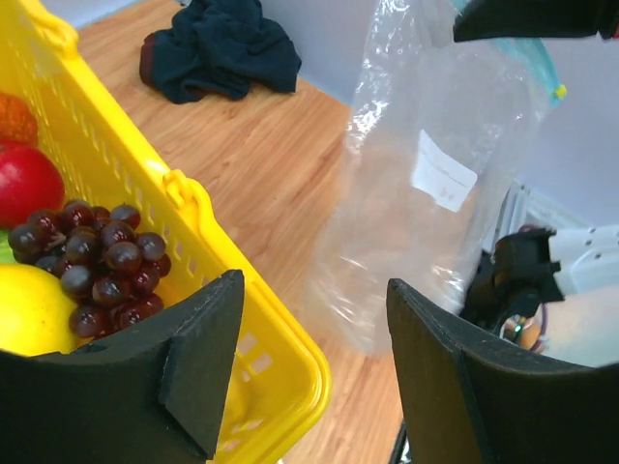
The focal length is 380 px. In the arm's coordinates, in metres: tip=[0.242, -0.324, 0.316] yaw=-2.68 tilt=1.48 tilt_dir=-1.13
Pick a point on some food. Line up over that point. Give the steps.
Food: at (31, 181)
Going straight down, the gripper lands at: (283, 334)
Error right in the image ~ -0.217 m
Error up in the image ~ 0.153 m
Image right, in the arm's axes = (cos(yaw), sin(yaw)) = (cos(-2.68), sin(-2.68)) = (-0.895, -0.445)
Image up, in the arm's axes = (-sin(yaw), cos(yaw)) = (0.445, -0.895)
Move = error right * image right + error up * image up = -0.217 * (-0.895, -0.445) + 0.153 * (0.445, -0.895) = (0.262, -0.040) m
New position = tip + move = (0.242, -0.324) + (0.262, -0.040) = (0.504, -0.364) m
Distance to move = sqrt(0.262**2 + (-0.040)**2) = 0.265 m
Lined up to begin with (within 0.02 m)? 0.265 >= 0.02, so no
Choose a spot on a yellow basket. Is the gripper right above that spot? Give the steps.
Yellow basket: at (108, 164)
Going straight down, the gripper lands at: (283, 334)
Error right in the image ~ -0.134 m
Error up in the image ~ 0.129 m
Image right, in the arm's axes = (cos(yaw), sin(yaw)) = (cos(-2.68), sin(-2.68)) = (-0.895, -0.445)
Image up, in the arm's axes = (-sin(yaw), cos(yaw)) = (0.445, -0.895)
Move = error right * image right + error up * image up = -0.134 * (-0.895, -0.445) + 0.129 * (0.445, -0.895) = (0.177, -0.056) m
New position = tip + move = (0.242, -0.324) + (0.177, -0.056) = (0.419, -0.380) m
Distance to move = sqrt(0.177**2 + (-0.056)**2) = 0.186 m
Lined up (within 0.02 m)? 0.186 >= 0.02, so no
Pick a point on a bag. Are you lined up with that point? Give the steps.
Bag: at (448, 116)
Going straight down, the gripper lands at: (283, 334)
Error right in the image ~ 0.106 m
Error up in the image ~ 0.167 m
Image right, in the arm's axes = (cos(yaw), sin(yaw)) = (cos(-2.68), sin(-2.68)) = (-0.895, -0.445)
Image up, in the arm's axes = (-sin(yaw), cos(yaw)) = (0.445, -0.895)
Move = error right * image right + error up * image up = 0.106 * (-0.895, -0.445) + 0.167 * (0.445, -0.895) = (-0.021, -0.197) m
New position = tip + move = (0.242, -0.324) + (-0.021, -0.197) = (0.221, -0.521) m
Distance to move = sqrt((-0.021)**2 + (-0.197)**2) = 0.198 m
Lined up (within 0.02 m)? 0.198 >= 0.02, so no
